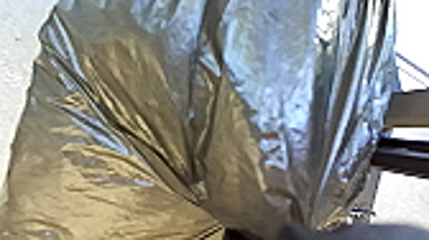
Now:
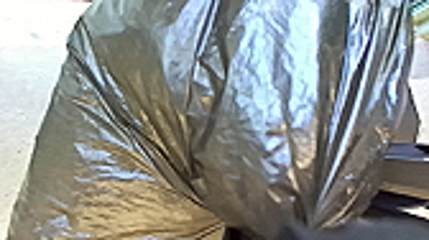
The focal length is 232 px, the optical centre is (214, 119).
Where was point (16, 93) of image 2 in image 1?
out of view
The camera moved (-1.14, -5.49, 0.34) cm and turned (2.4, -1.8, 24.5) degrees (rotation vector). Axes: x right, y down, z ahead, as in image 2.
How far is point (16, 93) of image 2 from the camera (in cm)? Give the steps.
In image 1: out of view, so can't triangulate
Depth ≈ 59.7 cm
